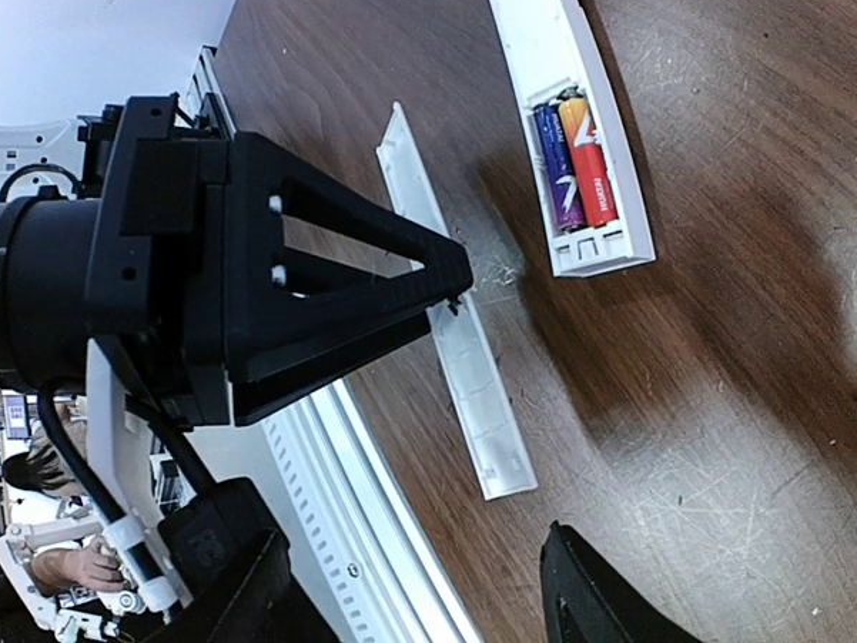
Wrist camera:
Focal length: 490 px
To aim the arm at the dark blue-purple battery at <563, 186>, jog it 48 mm right and 61 mm up.
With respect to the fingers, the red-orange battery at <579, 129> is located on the right.
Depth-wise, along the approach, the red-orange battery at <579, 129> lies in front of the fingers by 87 mm.
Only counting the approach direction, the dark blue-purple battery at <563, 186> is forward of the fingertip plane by 86 mm.
